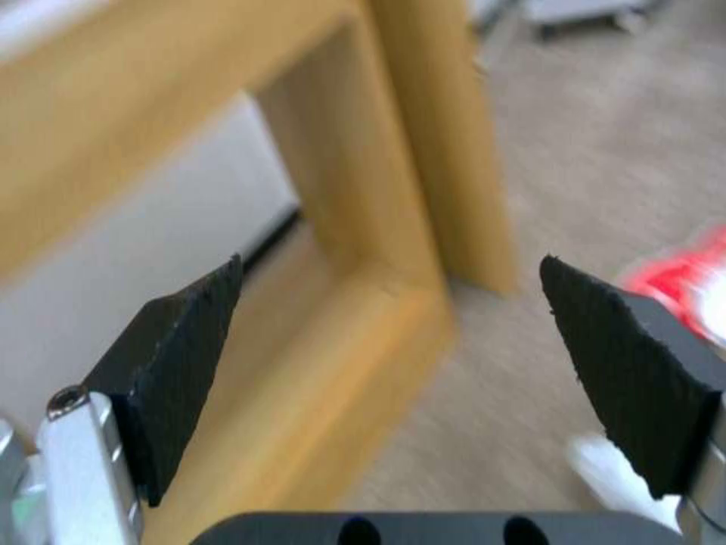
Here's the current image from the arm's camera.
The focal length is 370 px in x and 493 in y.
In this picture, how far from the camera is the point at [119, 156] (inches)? 11.1 inches.
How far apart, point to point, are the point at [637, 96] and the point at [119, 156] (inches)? 35.8 inches.
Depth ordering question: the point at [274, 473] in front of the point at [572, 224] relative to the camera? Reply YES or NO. YES.
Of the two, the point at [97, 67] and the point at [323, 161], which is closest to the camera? The point at [97, 67].
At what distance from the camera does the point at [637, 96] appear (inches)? 29.5 inches.
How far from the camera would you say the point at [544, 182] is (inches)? 27.9 inches.
